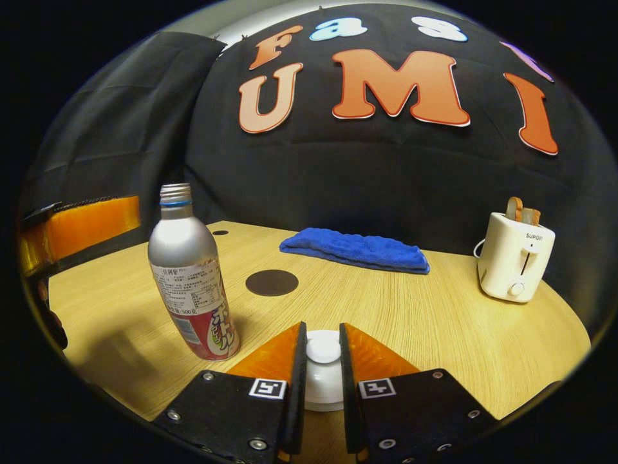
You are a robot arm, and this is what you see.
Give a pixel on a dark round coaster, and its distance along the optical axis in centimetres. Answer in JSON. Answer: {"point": [271, 282], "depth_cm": 37.3}
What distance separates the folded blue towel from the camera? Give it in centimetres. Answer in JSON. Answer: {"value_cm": 48.2}
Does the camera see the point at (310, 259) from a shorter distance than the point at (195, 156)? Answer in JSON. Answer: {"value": true}
